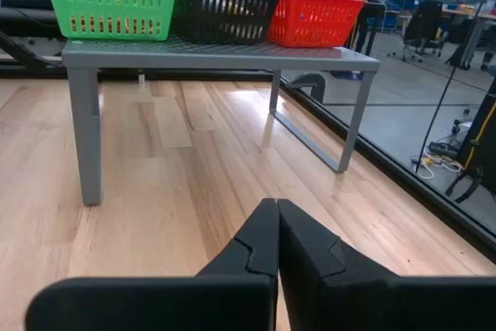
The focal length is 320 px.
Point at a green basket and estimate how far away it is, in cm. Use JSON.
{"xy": [108, 8], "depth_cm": 27.4}
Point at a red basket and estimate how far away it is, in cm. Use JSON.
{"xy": [314, 19], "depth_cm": 38.0}
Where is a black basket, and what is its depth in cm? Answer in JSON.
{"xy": [223, 16], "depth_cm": 33.5}
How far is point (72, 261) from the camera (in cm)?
25.8
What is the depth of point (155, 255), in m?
0.274
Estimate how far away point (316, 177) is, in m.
0.416
